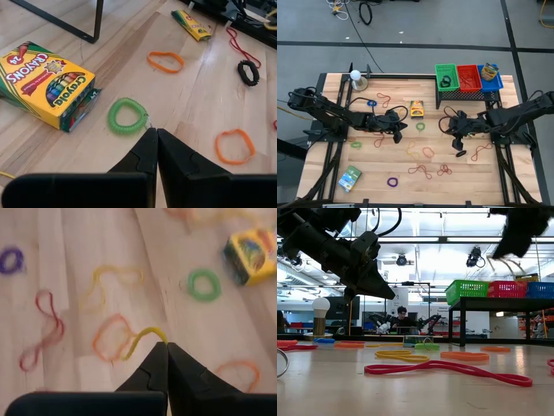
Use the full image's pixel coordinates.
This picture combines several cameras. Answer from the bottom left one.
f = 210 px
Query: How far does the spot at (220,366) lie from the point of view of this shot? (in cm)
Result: The spot at (220,366) sits about 25.6 cm away.
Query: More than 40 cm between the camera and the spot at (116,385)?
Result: no
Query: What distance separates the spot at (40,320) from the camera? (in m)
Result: Somewhere near 0.322 m.
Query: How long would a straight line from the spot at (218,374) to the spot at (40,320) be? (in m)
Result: roughly 0.267 m
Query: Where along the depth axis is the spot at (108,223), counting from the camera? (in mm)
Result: Roughly 375 mm.
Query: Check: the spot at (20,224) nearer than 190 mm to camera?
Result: no
